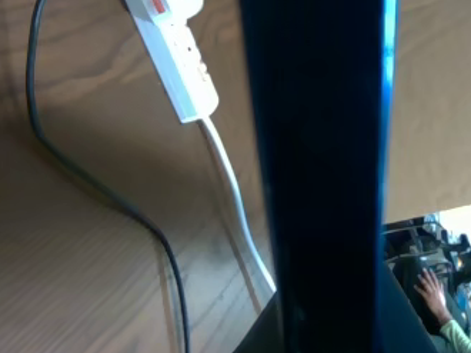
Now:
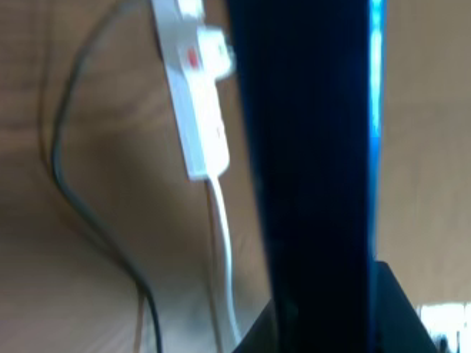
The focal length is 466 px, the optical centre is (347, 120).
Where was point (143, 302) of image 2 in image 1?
[158, 244]
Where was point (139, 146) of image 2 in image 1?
[123, 99]
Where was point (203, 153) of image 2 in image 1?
[190, 98]
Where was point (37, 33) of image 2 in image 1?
out of view
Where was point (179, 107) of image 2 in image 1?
[155, 56]
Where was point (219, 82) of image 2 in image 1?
[191, 22]
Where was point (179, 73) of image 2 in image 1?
[148, 21]
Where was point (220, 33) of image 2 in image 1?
out of view
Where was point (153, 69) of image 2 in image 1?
[121, 21]
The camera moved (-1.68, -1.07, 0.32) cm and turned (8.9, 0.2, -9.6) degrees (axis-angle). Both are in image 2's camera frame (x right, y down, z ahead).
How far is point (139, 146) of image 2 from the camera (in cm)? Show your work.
In image 1: (123, 99)
Lens distortion: small
With the camera's turn undone = (123, 99) rotated by (-8.9, -0.2, 9.6) degrees = (122, 134)
Parallax in x = 122 - 139 = -17 px
Pixels from centre = 122 - 347 = -225 px
Depth = (focal length * move right - pixels from centre * move ahead) / parallax = (466 * (-1.68) - (-225) * 0.32) / (-17) = (-782.88 - (-72)) / (-17) = -710.88 / (-17) = 41.8 cm
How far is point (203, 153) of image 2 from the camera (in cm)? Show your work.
In image 1: (190, 98)
Lens distortion: small
With the camera's turn undone = (190, 98) rotated by (-8.9, -0.2, 9.6) degrees = (188, 144)
Parallax in x = 188 - 203 = -15 px
Pixels from centre = 188 - 347 = -159 px
Depth = (focal length * move right - pixels from centre * move ahead) / parallax = (466 * (-1.68) - (-159) * 0.32) / (-15) = (-782.88 - (-50.88)) / (-15) = -732 / (-15) = 48.8 cm
